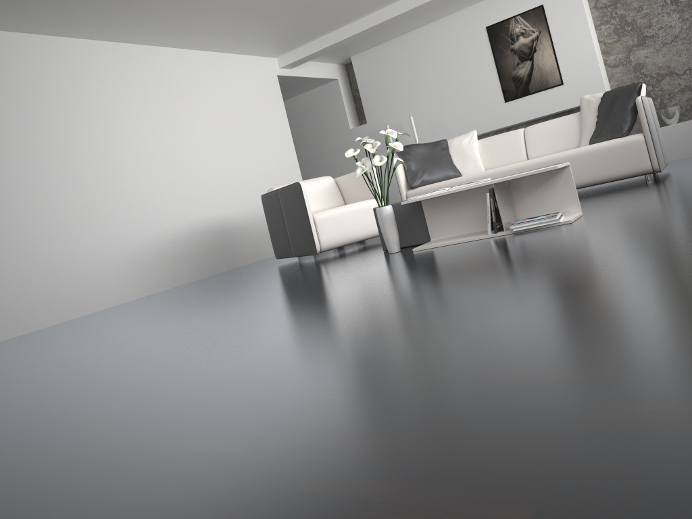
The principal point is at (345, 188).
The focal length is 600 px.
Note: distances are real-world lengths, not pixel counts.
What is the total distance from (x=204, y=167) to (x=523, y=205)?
3922 mm

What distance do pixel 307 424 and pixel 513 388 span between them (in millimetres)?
379

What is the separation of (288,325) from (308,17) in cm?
503

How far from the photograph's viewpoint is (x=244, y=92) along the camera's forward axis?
286 inches

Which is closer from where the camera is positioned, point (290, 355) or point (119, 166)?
point (290, 355)

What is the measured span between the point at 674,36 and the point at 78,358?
680 cm

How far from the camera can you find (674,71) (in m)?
6.73

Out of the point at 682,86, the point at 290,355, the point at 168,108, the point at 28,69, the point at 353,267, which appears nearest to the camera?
the point at 290,355

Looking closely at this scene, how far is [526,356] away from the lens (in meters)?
1.18

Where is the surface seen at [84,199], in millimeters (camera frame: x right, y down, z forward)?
(-2327, 97, 5287)

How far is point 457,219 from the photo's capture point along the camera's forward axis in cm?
381

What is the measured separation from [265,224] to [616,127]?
3.97 meters

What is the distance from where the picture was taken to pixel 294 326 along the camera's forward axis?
2139mm

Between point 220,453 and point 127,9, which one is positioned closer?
point 220,453

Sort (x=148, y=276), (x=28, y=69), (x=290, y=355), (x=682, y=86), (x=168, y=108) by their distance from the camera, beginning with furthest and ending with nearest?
1. (x=682, y=86)
2. (x=168, y=108)
3. (x=148, y=276)
4. (x=28, y=69)
5. (x=290, y=355)

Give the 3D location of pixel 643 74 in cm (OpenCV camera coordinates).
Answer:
(345, -132, 691)

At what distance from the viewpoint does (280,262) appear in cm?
569

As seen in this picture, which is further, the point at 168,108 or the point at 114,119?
the point at 168,108

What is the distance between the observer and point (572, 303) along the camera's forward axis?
4.92 ft

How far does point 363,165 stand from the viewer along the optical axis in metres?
3.79

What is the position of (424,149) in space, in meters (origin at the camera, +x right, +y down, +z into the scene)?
(0.78, -0.38, 5.91)

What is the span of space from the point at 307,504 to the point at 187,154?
19.1 feet

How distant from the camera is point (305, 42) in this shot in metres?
7.50
